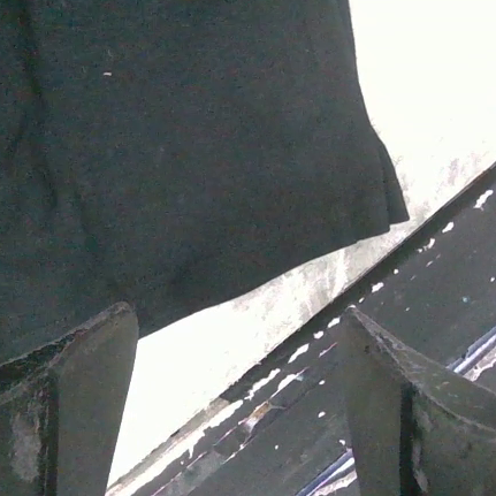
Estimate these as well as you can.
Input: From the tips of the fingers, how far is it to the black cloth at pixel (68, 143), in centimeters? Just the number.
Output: 7.7
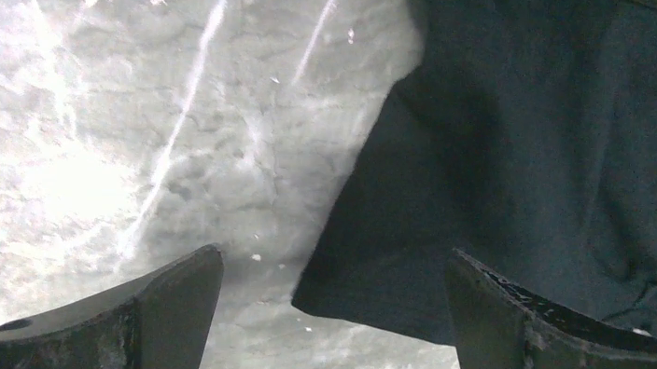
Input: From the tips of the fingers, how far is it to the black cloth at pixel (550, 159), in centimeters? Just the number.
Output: 10.6
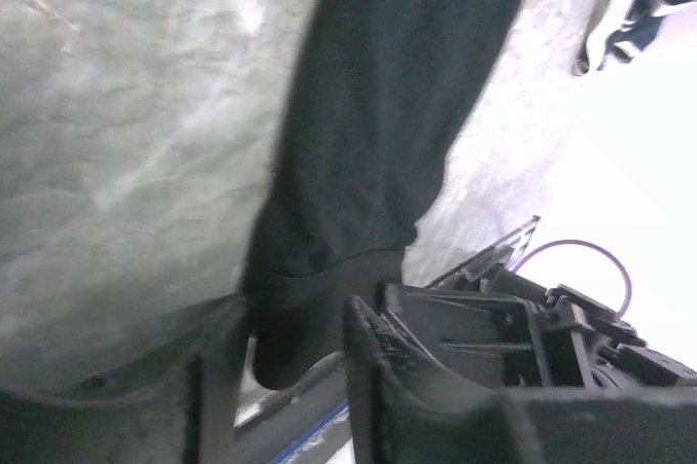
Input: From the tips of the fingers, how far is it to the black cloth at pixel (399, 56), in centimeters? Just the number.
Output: 8.9
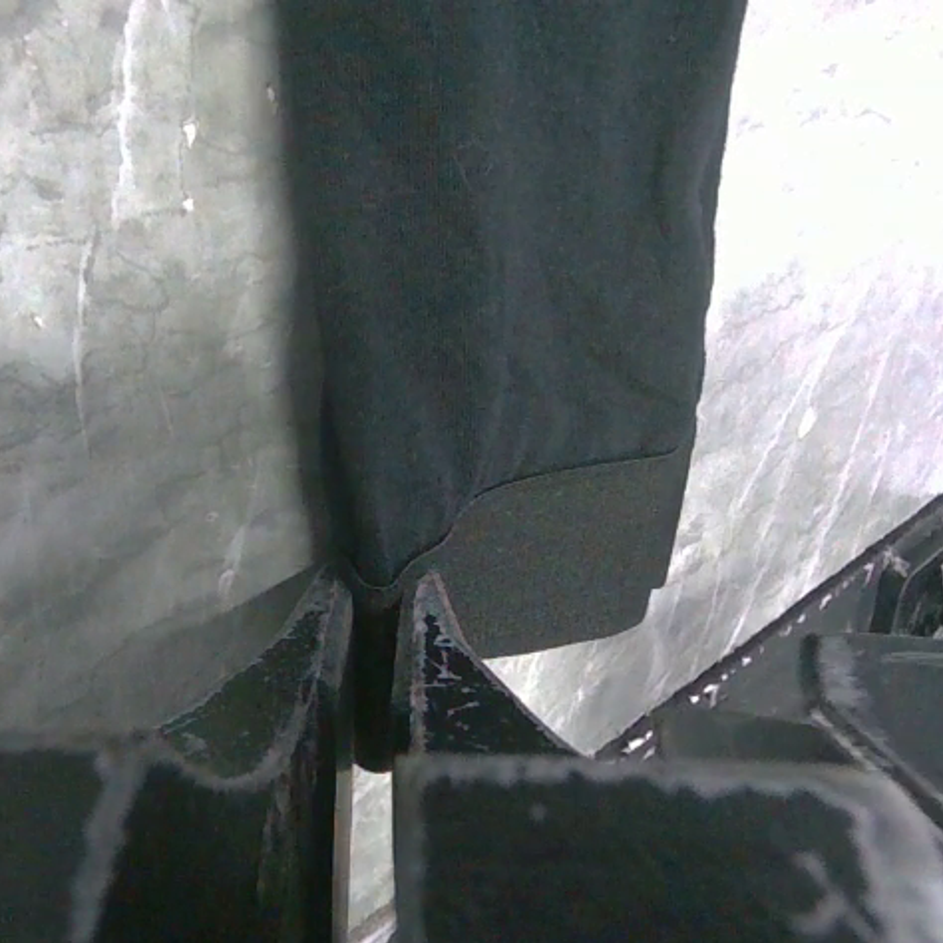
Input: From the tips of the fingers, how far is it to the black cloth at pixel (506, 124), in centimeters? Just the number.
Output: 8.1
